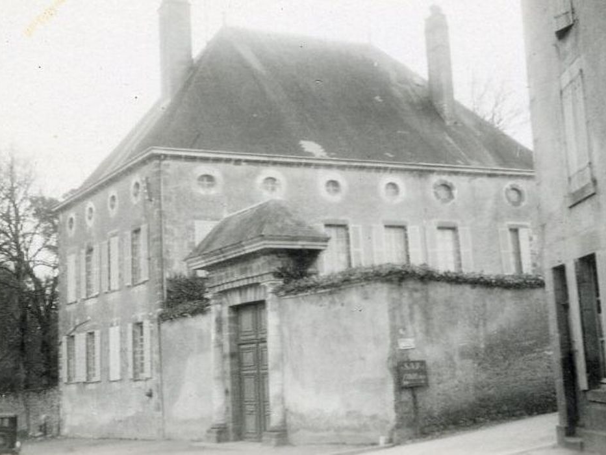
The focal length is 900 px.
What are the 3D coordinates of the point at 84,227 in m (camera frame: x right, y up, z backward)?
(-7.57, 0.01, -30.97)

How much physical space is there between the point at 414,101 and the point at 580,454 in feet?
73.9

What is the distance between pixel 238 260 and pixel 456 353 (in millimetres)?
5138

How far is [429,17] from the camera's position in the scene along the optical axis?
32.5m

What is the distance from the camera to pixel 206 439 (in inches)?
771

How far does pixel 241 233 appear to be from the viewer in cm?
1834

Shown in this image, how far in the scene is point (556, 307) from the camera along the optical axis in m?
13.0

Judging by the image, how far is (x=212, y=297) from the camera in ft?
64.3

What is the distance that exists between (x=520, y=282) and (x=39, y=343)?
30.7 metres

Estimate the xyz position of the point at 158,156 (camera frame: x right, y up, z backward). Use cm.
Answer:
(-415, 204, -2566)

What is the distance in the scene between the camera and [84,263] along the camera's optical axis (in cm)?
3080

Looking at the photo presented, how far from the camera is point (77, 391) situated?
99.4ft

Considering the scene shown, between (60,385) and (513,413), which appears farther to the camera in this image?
(60,385)

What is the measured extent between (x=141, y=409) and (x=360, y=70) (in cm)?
1532

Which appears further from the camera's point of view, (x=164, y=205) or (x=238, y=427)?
(x=164, y=205)

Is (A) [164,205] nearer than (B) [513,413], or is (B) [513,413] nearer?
(B) [513,413]

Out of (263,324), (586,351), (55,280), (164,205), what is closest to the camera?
(586,351)

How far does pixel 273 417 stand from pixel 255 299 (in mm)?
2394

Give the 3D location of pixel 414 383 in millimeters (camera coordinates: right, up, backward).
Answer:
(1834, -2564, -14702)

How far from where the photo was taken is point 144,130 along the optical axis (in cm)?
2958

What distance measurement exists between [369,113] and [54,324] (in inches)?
797

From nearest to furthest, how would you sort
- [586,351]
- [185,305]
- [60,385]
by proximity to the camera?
[586,351], [185,305], [60,385]

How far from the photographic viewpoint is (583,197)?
1173cm
